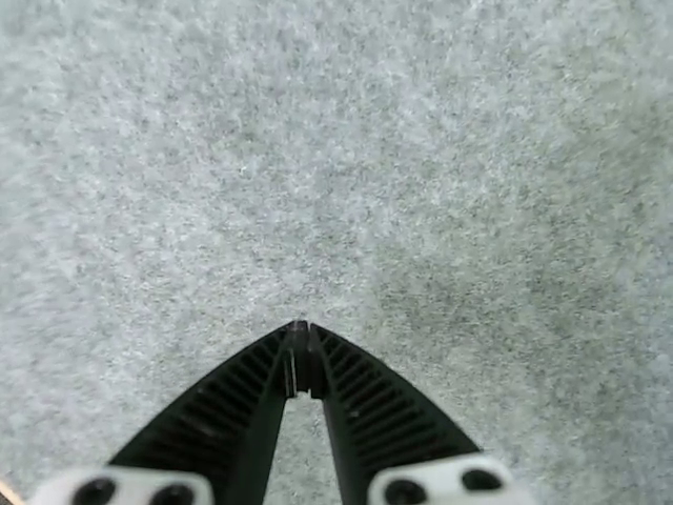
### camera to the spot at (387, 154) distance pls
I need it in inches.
6.2

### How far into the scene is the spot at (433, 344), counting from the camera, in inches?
7.0

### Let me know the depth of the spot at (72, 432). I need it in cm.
19.2

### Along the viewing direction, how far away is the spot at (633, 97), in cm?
15.0

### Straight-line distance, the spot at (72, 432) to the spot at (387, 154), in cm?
16.4

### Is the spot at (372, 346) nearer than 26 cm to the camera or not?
yes

